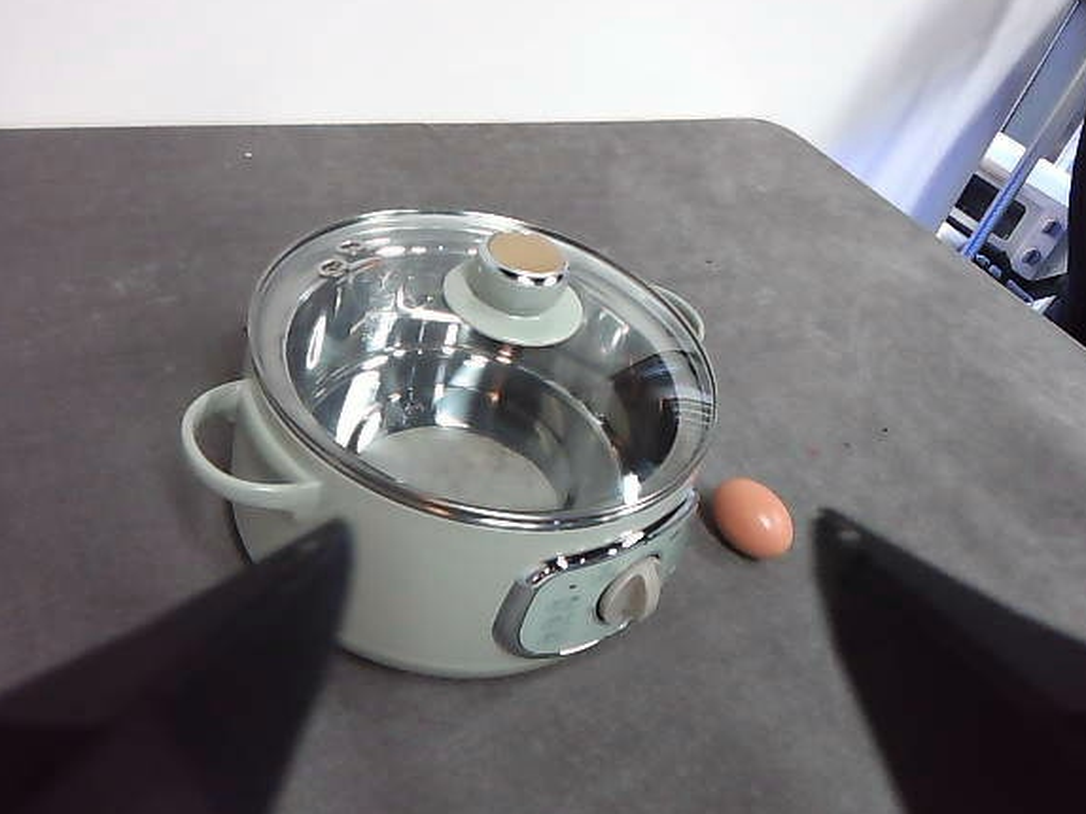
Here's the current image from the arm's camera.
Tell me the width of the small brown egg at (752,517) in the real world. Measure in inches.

2.4 in

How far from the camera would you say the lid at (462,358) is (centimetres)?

52.0 cm

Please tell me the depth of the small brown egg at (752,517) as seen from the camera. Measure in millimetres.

559 mm

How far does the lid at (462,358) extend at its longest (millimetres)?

229 mm

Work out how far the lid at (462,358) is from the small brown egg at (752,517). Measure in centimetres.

21.4 cm

